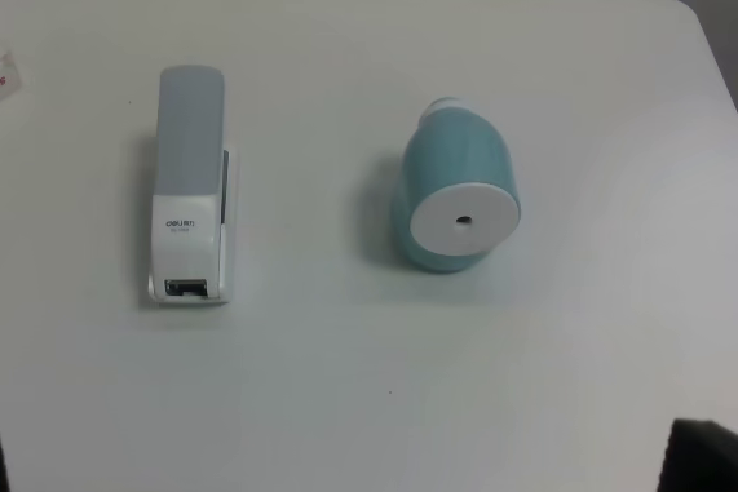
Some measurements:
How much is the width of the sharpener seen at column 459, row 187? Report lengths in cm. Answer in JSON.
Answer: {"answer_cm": 6.8}
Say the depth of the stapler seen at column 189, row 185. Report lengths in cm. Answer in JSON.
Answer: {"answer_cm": 43.1}
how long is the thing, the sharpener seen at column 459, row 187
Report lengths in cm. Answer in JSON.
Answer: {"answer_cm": 9.9}
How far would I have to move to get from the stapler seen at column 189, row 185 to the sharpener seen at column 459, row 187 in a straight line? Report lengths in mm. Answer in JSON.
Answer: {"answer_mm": 147}
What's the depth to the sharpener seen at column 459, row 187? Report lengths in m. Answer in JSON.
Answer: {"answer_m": 0.400}
